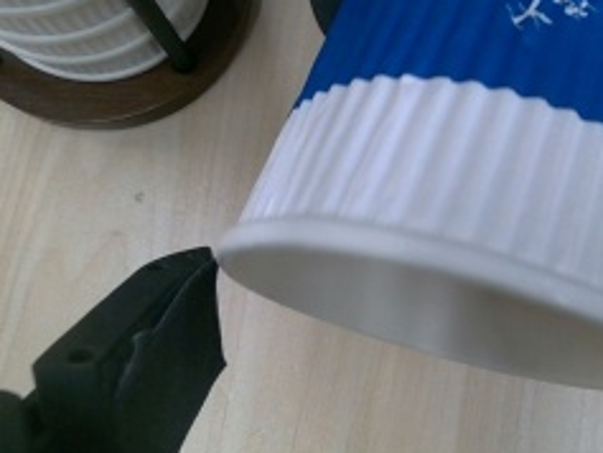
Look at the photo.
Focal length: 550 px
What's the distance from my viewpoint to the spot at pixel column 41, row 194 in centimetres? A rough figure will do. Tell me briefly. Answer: Around 21 cm.
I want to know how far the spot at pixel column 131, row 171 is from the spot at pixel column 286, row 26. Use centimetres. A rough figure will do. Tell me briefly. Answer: That's roughly 8 cm.
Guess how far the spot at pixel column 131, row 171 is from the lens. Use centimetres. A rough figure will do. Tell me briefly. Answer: Maybe 21 cm.
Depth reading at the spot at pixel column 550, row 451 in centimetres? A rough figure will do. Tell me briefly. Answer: 19 cm or so.
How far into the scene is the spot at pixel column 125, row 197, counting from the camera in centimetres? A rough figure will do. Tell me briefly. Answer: Approximately 20 cm.
